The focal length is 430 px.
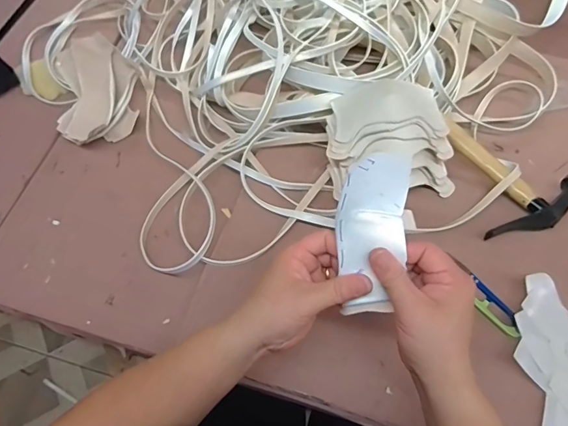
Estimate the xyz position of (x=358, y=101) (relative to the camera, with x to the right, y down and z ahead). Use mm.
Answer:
(87, -129, 490)

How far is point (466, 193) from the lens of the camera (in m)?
0.521

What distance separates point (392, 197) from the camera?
1.098 ft

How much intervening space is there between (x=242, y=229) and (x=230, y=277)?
6.1 centimetres

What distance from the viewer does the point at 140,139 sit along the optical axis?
2.009 feet

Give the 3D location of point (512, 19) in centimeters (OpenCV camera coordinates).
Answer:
(32.2, -27.2, 58.7)

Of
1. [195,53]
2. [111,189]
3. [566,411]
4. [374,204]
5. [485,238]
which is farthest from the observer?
[195,53]

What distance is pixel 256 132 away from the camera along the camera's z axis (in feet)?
1.772

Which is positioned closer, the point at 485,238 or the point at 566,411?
the point at 566,411

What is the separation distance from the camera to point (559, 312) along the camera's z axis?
0.446 metres

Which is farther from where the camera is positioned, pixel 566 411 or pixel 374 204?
pixel 566 411

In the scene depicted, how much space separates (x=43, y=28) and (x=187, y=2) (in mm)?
241

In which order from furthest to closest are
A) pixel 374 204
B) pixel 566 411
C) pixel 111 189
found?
pixel 111 189
pixel 566 411
pixel 374 204

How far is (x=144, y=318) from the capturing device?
1.674ft

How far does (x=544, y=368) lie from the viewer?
0.419 meters

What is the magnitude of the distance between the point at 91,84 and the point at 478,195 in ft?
1.784

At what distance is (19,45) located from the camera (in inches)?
27.41

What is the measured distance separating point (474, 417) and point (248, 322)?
18.1 centimetres

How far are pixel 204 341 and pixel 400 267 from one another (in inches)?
6.74

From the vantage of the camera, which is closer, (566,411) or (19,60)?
(566,411)

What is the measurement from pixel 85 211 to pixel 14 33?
0.376 metres

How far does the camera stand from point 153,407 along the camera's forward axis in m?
0.348

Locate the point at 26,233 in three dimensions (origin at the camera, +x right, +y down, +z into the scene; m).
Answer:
(-0.334, 0.027, 0.565)
